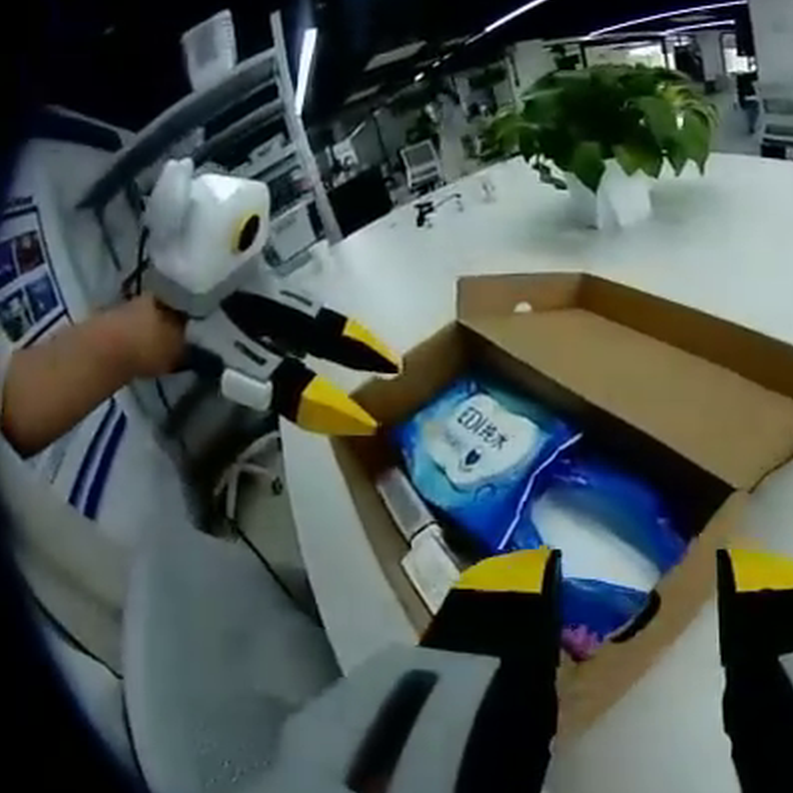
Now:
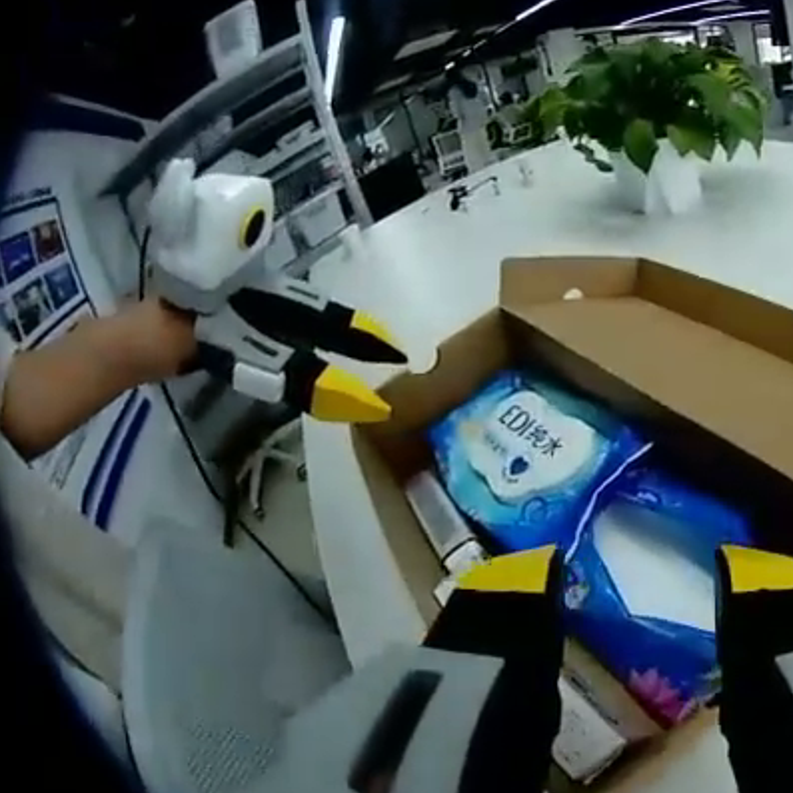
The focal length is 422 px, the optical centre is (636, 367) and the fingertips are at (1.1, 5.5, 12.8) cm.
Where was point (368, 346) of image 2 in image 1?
[358, 354]
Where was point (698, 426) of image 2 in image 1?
[620, 420]
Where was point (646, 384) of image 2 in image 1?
[580, 387]
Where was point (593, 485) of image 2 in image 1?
[531, 469]
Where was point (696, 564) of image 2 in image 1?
[618, 535]
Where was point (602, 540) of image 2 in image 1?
[540, 517]
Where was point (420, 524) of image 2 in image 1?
[390, 514]
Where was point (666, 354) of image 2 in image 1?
[599, 359]
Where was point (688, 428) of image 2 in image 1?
[612, 422]
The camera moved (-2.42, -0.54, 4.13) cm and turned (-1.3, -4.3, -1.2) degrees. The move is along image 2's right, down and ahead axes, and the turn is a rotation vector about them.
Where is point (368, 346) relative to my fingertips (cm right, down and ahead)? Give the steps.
In image 1: (358, 354)
Lens distortion: too large to triangulate
Depth by eye ~ 23.7 cm
Right of the camera ~ -17.6 cm
Down from the camera ~ -1.4 cm
Offset = (right, down, depth) - fingertips = (-17.6, -1.4, 23.7) - (1.1, 5.5, 12.8) = (-18.7, -6.9, 10.9) cm
Between the fingers? no
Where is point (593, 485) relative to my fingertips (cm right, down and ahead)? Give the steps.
In image 1: (531, 469)
Lens distortion: too large to triangulate
Depth by eye ~ 22.1 cm
Right of the camera ~ -2.3 cm
Down from the camera ~ 6.4 cm
Offset = (right, down, depth) - fingertips = (-2.3, 6.4, 22.1) - (1.1, 5.5, 12.8) = (-3.4, 0.9, 9.3) cm
Between the fingers? no
